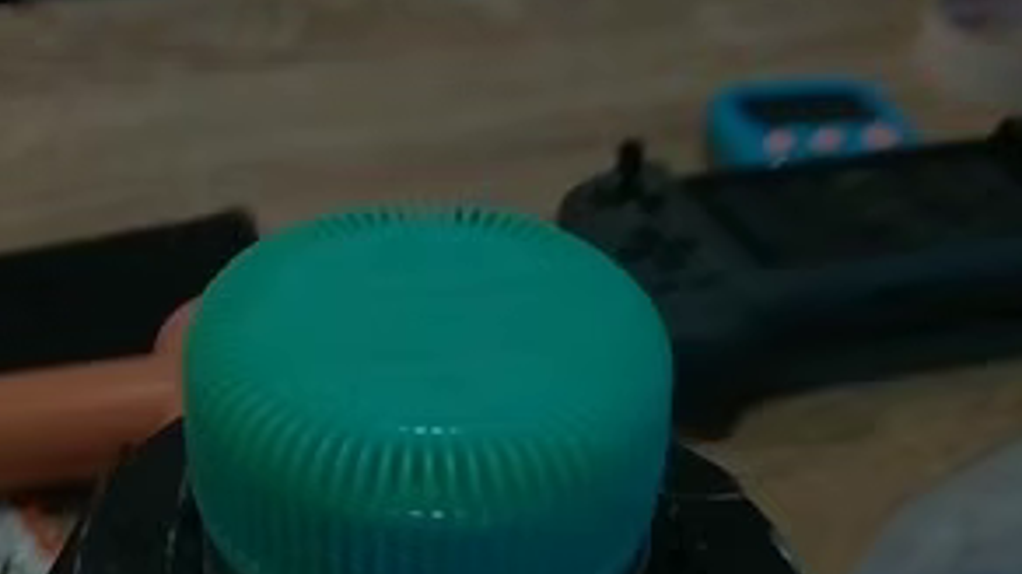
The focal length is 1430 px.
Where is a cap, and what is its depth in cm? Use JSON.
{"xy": [421, 418], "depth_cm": 7.4}
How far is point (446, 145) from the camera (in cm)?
51.5
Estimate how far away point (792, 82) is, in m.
0.54
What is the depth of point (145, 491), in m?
0.09
